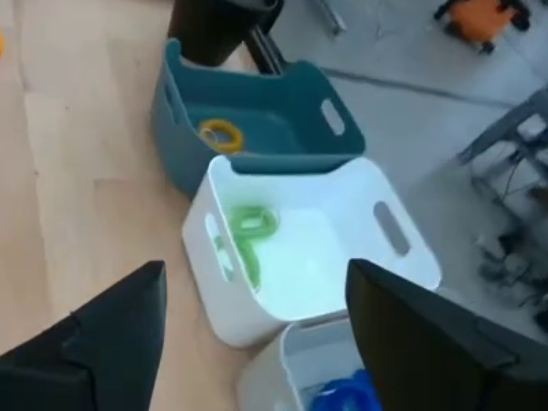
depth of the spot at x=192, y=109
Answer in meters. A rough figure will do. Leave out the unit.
0.5
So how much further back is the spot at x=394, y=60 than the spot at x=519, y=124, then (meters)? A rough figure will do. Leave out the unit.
0.4
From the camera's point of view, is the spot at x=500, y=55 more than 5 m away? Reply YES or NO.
NO
